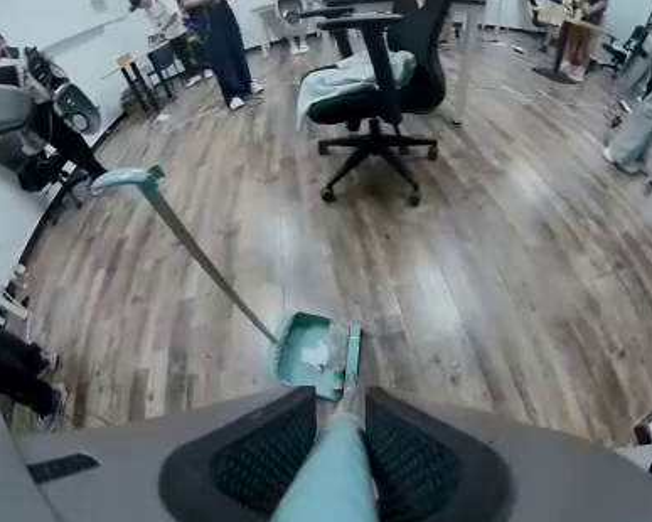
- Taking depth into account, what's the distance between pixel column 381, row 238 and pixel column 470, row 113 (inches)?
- I'd say 51.9 inches.
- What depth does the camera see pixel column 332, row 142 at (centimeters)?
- 132.6 centimeters from the camera.
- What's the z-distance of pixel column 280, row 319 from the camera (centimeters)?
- It's 90.3 centimeters away.
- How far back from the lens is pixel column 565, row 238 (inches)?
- I'd estimate 33.5 inches.
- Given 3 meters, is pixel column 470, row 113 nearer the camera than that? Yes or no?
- Yes
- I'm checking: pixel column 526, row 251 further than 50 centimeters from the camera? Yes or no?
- Yes
